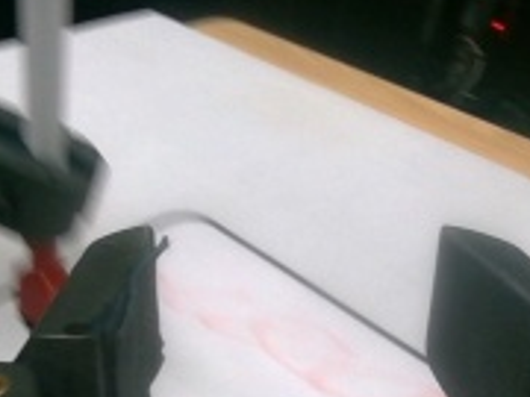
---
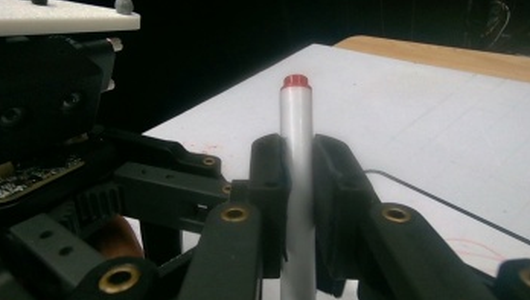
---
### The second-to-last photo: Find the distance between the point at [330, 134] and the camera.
approximately 45.3 cm

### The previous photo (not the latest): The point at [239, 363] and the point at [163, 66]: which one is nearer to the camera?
the point at [239, 363]

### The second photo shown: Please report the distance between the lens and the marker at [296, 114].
approximately 9.8 cm

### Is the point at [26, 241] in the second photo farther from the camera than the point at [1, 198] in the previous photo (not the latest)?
no

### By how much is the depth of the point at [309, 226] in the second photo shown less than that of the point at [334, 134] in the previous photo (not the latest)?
36.0 cm

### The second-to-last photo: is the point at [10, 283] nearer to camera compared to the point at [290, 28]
yes

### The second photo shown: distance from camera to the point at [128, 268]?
approximately 5.8 cm

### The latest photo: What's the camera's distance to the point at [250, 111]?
approximately 43.6 cm

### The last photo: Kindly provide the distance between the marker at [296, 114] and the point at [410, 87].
approximately 33.7 cm

